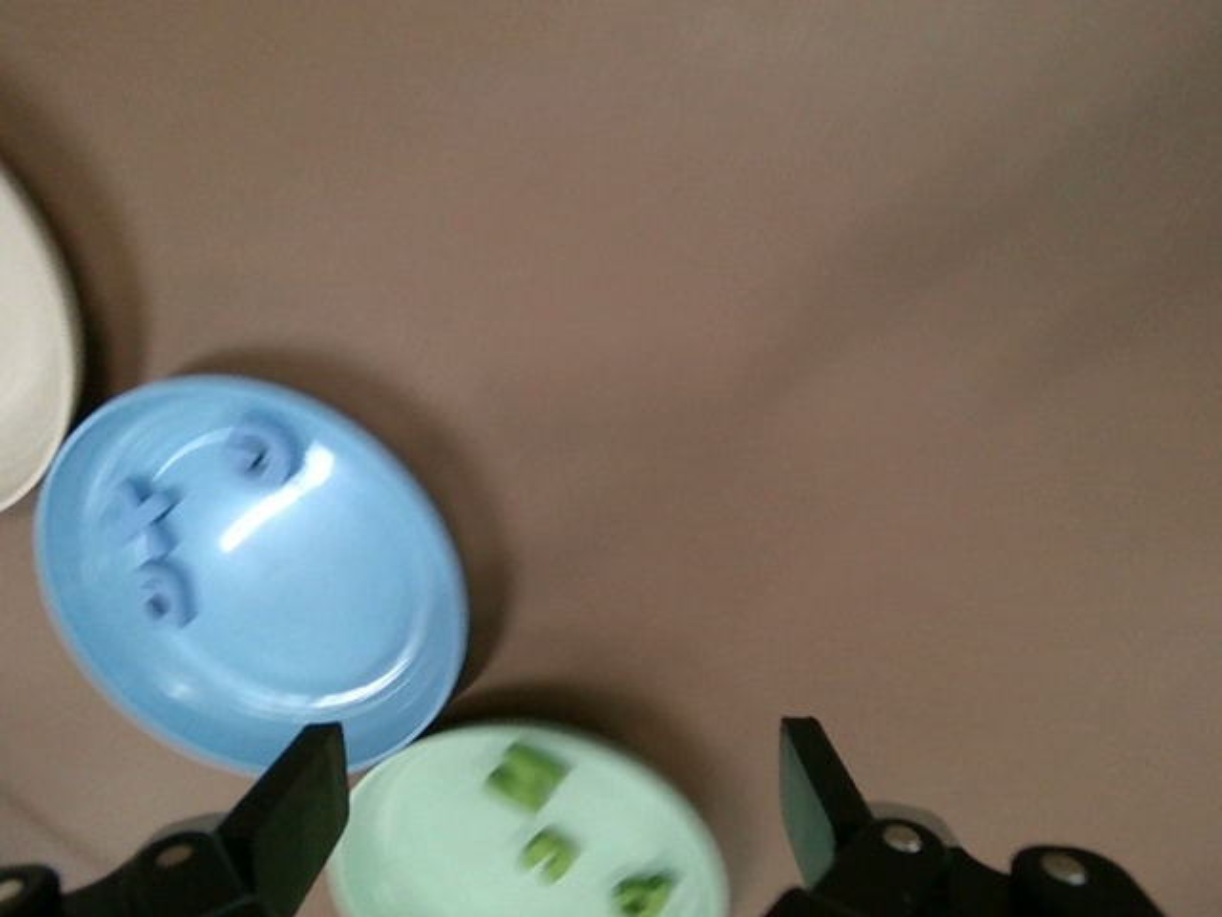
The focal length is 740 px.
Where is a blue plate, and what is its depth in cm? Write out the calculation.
Pixel: (252, 574)
Edge pixels: (91, 416), (412, 738)
Span in the image = sqrt((412 - 91)**2 + (738 - 416)**2) = 455 px
Actual span ~ 20.3 cm
Depth = focal length * actual span / span in the image = 740 * 20.3 / 455 = 33.0 cm
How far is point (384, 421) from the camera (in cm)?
32.1
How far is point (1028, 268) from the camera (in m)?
0.273
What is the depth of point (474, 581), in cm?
34.4
